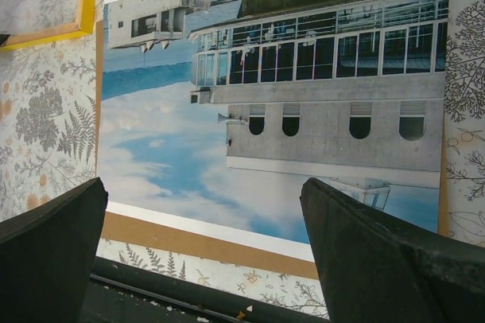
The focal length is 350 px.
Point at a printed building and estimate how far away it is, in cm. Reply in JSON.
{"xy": [321, 66], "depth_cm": 30.0}
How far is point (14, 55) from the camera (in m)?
0.636
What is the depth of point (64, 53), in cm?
54.0
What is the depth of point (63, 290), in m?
0.105
